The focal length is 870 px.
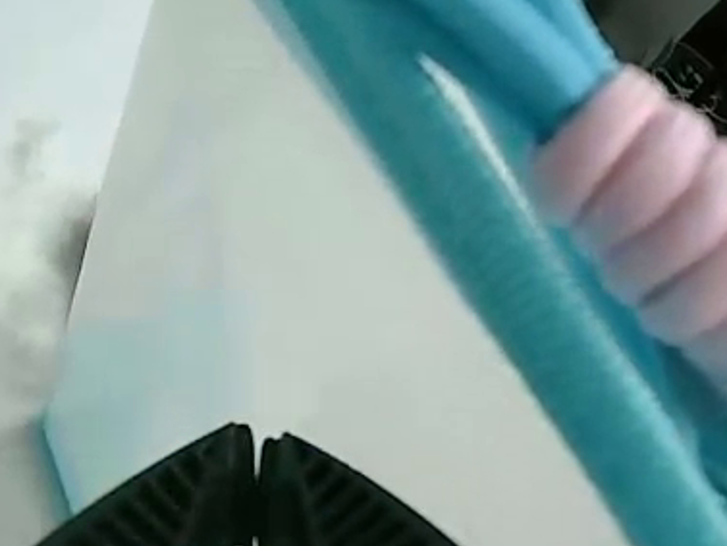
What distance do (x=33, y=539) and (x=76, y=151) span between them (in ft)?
0.462

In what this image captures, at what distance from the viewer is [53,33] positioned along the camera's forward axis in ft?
1.100

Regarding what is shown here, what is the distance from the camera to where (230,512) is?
12.4 cm

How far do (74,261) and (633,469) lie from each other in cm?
21.6

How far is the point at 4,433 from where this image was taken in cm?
24.9

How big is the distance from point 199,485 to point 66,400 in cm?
14.4

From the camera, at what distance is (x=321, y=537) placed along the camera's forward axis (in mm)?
105

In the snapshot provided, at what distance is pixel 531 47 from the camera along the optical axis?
0.118 metres

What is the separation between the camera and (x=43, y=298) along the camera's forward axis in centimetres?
27.6

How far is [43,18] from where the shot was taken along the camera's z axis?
336 millimetres

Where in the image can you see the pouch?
(307, 284)

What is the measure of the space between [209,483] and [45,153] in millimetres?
221

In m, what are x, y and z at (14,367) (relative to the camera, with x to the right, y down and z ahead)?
(-0.107, 0.029, 0.260)

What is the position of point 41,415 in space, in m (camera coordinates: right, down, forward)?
(-0.098, 0.043, 0.257)

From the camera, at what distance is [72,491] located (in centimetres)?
24.8
